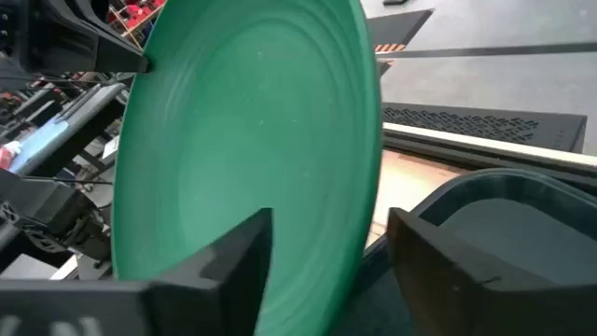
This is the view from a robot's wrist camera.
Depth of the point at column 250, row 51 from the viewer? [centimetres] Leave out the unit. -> 19.6
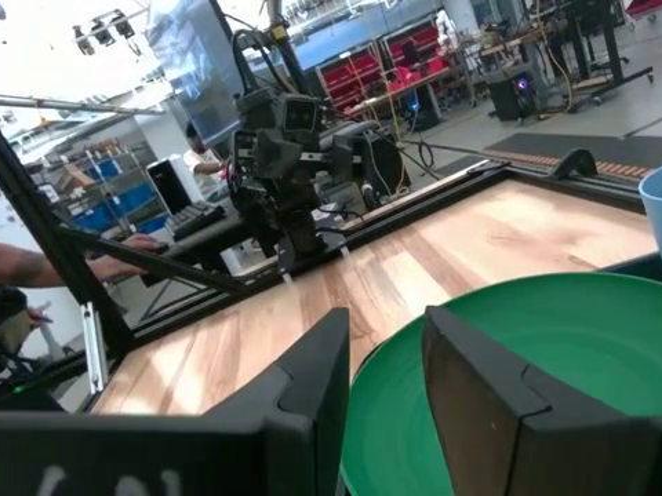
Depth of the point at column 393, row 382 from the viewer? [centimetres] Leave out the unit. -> 36.5
